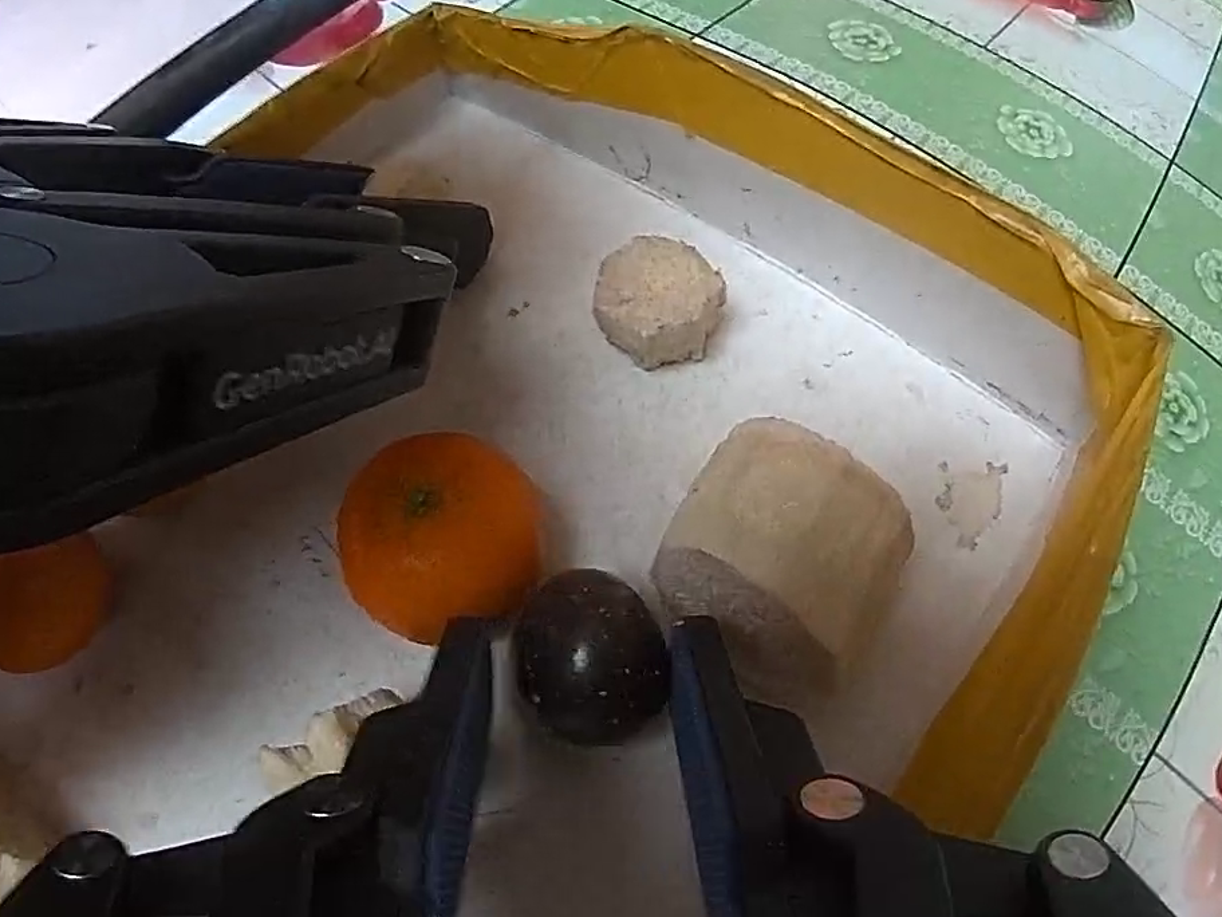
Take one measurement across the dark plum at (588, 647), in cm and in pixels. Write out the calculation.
Real size ≈ 2.7 cm
Endpoints: (575, 568), (606, 745)
Apparent size = sqrt((606 - 575)^2 + (745 - 568)^2) = 180 px
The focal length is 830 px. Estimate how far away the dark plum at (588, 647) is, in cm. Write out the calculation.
Depth = focal length * real size / apparent size = 830 * 2.7 / 180 = 12.4 cm
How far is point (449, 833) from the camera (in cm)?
7.8
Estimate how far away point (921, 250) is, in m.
0.14
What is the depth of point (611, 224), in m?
0.18
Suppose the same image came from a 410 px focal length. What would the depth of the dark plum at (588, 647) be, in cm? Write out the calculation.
Depth = focal length * real size / apparent size = 410 * 2.7 / 180 = 6.2 cm
